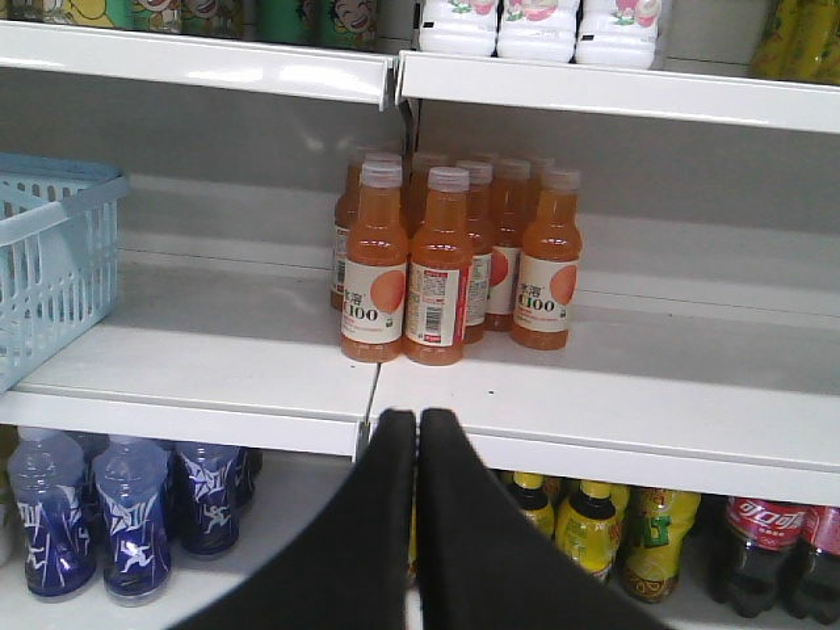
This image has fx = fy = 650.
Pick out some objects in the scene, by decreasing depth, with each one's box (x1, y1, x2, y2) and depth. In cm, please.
- dark cola bottle: [784, 507, 840, 625]; 75.7 cm
- orange juice bottle: [331, 147, 402, 310]; 74.7 cm
- dark cola bottle: [709, 497, 806, 618]; 73.9 cm
- orange juice bottle: [486, 159, 530, 331]; 72.7 cm
- orange juice bottle: [511, 167, 583, 350]; 69.3 cm
- orange juice bottle: [455, 160, 494, 344]; 68.8 cm
- dark blue bottle: [93, 436, 171, 606]; 67.7 cm
- dark blue bottle: [8, 427, 96, 601]; 67.3 cm
- orange juice bottle: [404, 152, 449, 239]; 66.8 cm
- orange juice bottle: [403, 167, 472, 365]; 63.1 cm
- orange juice bottle: [341, 161, 408, 362]; 62.7 cm
- light blue plastic basket: [0, 154, 129, 394]; 58.6 cm
- white bottle: [497, 0, 580, 63]; 52.2 cm
- white bottle: [575, 0, 663, 70]; 51.7 cm

